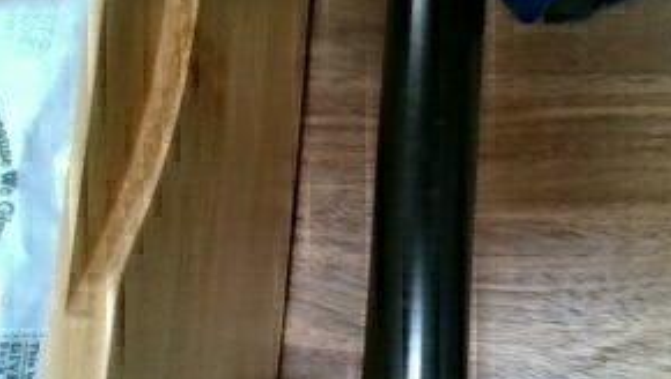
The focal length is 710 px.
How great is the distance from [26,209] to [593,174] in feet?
0.502

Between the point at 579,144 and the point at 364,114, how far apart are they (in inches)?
2.55

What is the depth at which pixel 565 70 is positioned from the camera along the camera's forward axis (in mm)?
207

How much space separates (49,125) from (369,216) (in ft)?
0.293

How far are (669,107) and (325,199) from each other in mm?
104

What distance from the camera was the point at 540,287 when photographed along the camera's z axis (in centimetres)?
19.8

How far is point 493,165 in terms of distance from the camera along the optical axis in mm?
207

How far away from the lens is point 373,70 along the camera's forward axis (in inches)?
8.67

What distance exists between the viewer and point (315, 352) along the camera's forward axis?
0.209 m

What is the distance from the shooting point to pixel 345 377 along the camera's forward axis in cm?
20.5

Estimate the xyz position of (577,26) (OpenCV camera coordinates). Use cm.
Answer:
(7.2, -4.9, 20.8)

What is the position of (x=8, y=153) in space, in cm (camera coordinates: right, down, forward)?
(-8.4, -0.9, 19.5)

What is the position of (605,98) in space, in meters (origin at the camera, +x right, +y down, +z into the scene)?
(0.079, -0.027, 0.202)

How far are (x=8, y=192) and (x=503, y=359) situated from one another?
139mm

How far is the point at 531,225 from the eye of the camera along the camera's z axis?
20.2cm

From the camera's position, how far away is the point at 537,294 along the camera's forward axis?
0.198 meters

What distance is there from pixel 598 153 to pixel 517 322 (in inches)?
2.12

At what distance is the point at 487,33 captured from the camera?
0.704 ft
